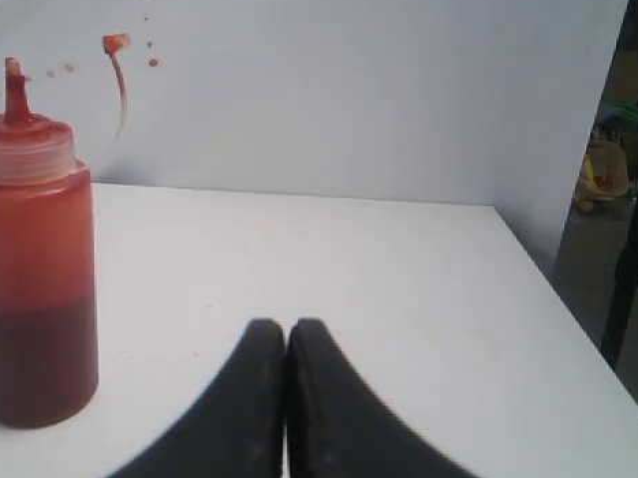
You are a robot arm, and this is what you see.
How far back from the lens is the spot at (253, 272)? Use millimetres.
592 mm

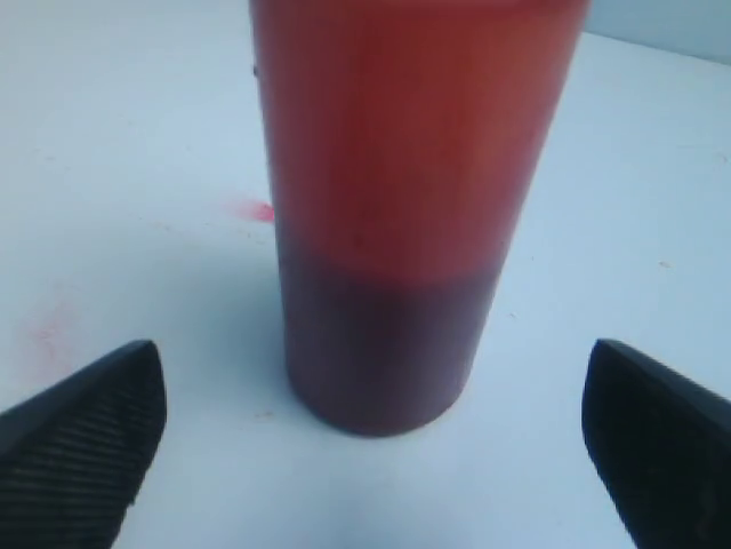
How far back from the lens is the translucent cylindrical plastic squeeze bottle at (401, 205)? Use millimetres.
126 mm

